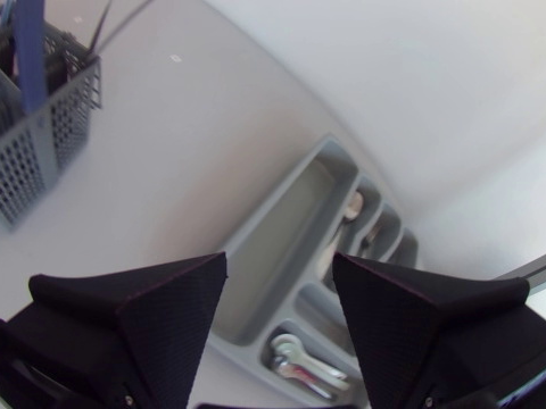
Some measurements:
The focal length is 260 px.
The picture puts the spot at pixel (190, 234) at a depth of 0.27 metres.
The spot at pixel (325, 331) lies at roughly 0.29 metres from the camera.
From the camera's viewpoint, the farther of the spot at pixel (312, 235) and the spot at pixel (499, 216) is the spot at pixel (499, 216).
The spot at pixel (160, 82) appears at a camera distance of 0.34 metres.
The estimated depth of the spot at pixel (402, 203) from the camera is 0.65 metres.
